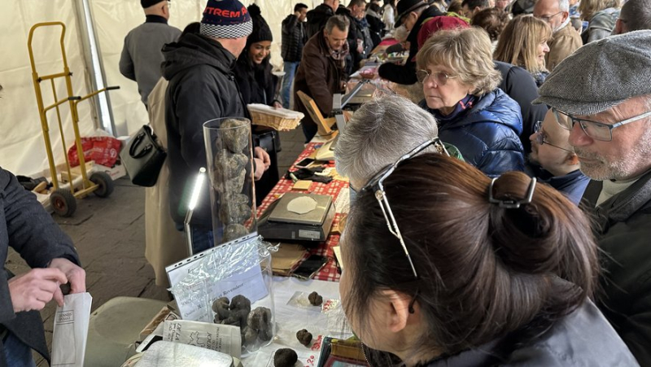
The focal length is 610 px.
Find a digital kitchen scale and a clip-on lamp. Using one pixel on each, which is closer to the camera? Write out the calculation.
Digital kitchen scale: pixel (298, 217), depth ≈ 214.6 cm
Clip-on lamp: pixel (193, 207), depth ≈ 153.3 cm
Depths: 153.3 < 214.6
Closer to the camera: clip-on lamp
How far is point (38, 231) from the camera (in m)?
1.748
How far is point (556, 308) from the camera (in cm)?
107.1
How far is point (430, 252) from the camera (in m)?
1.039
